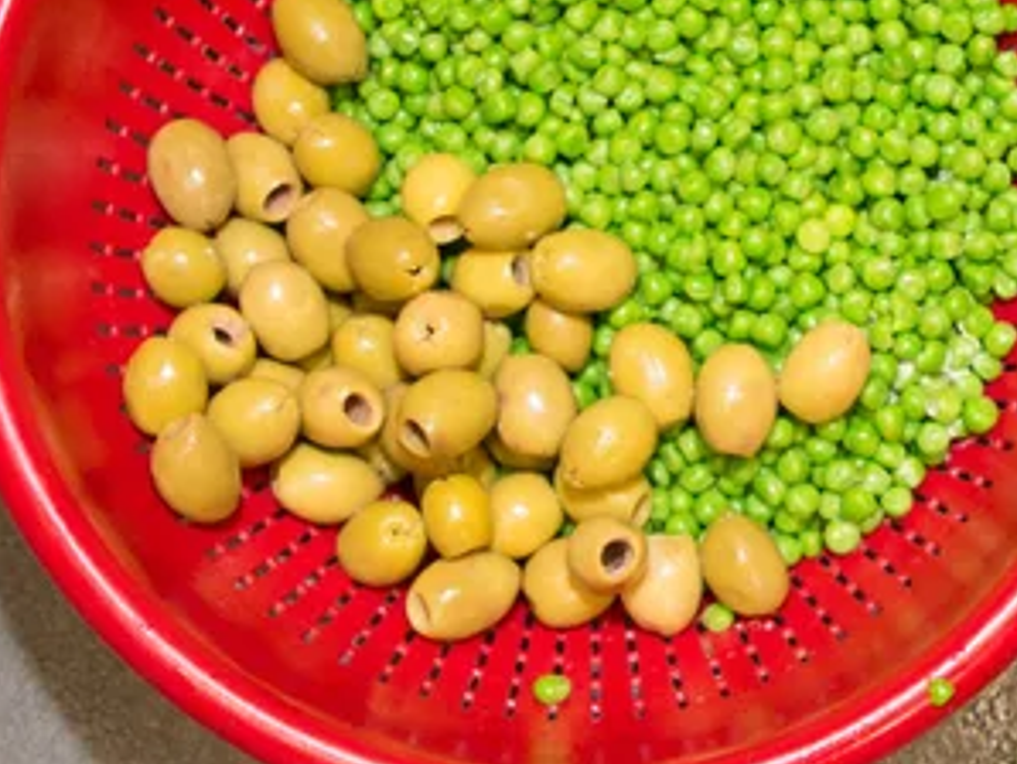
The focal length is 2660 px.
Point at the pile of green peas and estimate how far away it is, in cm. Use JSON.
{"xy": [718, 100], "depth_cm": 62.2}
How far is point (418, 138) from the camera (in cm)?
63.6
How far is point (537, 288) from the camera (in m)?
0.602
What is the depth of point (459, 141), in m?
0.627
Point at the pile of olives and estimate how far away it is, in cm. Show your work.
Pixel: (438, 366)
Opposite edges: (151, 182), (786, 584)
Span in pixels = √((786 - 151)² + (584 - 182)²) = 752 px
Actual span ≈ 16.9 cm
Depth = focal length × actual span / span in pixels = 2660 × 16.9 / 752 = 59.8 cm
